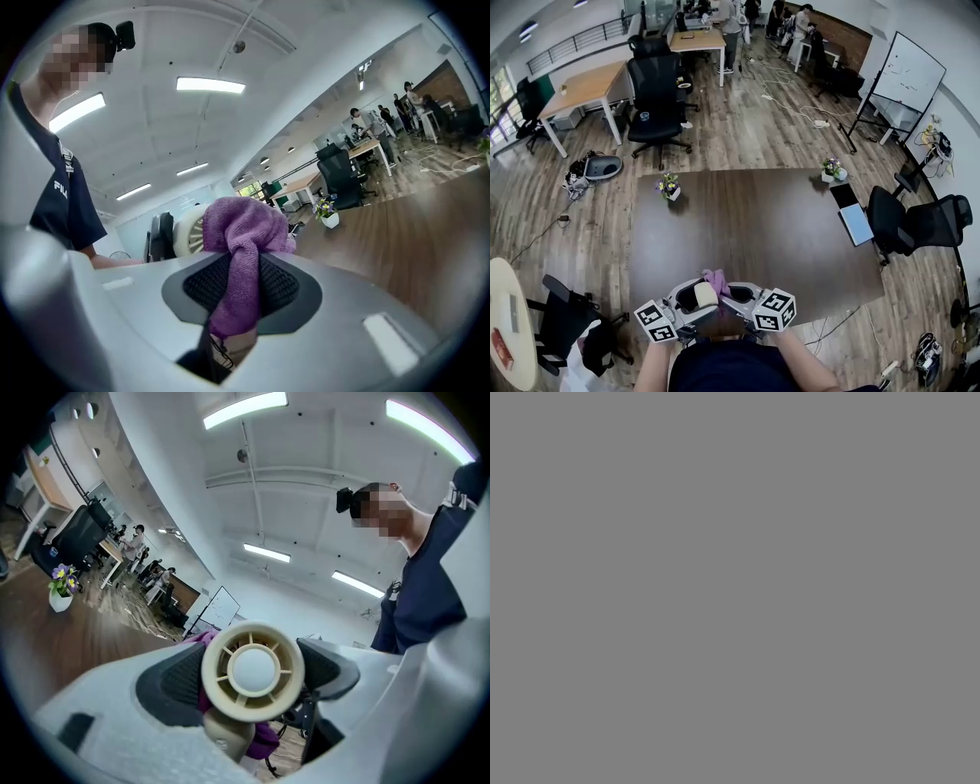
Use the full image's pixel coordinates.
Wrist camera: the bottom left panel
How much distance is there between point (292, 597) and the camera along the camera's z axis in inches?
135.08

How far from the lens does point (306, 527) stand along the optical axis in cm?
223.9

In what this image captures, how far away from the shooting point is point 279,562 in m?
3.48

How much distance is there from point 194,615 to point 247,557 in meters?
2.77

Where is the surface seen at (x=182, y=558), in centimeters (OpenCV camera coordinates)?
(-326.8, -131.1, 517.7)

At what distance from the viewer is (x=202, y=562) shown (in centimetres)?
339.6

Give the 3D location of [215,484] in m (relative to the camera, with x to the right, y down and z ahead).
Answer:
(-0.836, -2.541, 2.283)

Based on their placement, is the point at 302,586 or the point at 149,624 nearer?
the point at 149,624

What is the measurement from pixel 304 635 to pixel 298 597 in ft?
3.72

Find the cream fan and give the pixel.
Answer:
(252, 670)

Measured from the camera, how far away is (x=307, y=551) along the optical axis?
264.7 cm

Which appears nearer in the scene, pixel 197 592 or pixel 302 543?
pixel 302 543

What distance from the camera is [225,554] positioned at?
415.1 cm

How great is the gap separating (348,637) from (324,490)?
3563mm

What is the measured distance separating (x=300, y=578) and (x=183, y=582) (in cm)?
458.8

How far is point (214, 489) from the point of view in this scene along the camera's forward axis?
2430 mm

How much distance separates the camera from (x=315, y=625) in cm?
286.3

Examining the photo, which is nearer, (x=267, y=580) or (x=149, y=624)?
(x=149, y=624)
